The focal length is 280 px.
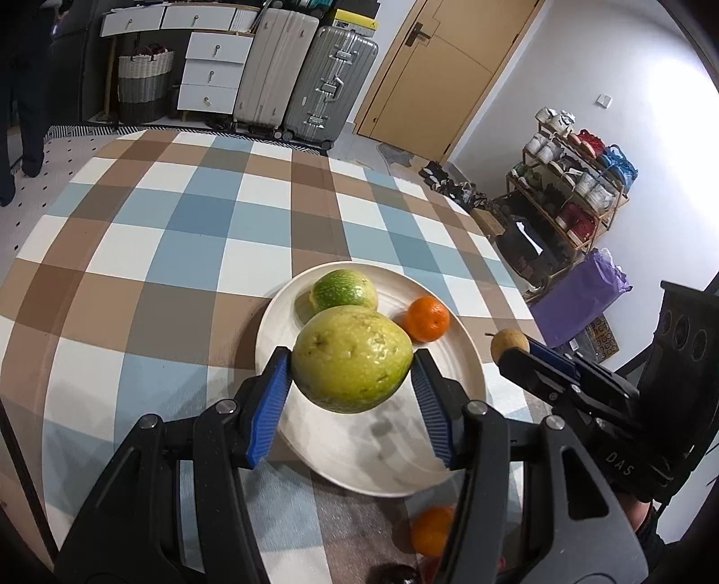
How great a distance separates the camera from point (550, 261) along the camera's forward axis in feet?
2.760

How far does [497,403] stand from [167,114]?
1.935m

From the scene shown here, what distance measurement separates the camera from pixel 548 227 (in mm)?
1283

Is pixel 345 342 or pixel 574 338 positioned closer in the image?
pixel 345 342

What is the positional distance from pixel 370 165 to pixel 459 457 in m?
1.768

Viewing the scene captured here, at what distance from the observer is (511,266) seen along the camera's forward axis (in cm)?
84.9

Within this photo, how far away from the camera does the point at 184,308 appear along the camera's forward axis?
18.3 cm

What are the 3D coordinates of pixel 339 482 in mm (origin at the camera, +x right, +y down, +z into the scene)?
(-7, 113, 125)

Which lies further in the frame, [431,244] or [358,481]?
[431,244]

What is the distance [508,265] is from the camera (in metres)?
0.858

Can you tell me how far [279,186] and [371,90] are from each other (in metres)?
1.890

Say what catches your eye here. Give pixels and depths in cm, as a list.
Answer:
- big yellow-green fruit (353, 360): 9.8 cm
- white plate (378, 454): 16.8 cm
- green fruit (344, 289): 19.5 cm
- tangerine (427, 318): 23.3 cm

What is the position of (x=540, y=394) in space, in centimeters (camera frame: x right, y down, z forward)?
(10.3, 6.2, 11.6)

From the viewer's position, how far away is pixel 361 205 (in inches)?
14.97

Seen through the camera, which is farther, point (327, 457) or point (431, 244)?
point (431, 244)

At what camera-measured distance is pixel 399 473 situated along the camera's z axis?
0.157 metres

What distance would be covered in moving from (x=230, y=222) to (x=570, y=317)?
1.463 m

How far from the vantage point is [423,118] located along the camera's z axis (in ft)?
6.362
